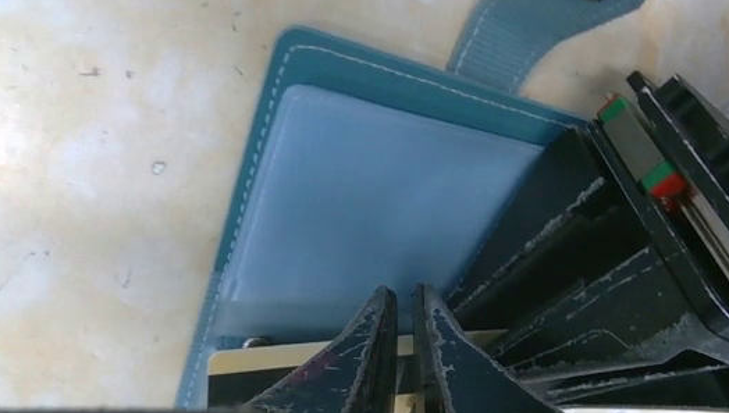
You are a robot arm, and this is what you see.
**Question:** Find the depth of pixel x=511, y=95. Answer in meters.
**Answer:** 0.150 m

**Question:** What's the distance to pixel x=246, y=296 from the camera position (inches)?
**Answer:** 5.9 in

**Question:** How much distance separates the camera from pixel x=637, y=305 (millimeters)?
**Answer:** 112 mm

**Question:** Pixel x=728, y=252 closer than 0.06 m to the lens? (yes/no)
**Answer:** no

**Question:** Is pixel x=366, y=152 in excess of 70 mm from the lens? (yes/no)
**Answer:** yes

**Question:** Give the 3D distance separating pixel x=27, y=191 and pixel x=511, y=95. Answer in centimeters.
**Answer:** 11.0 cm

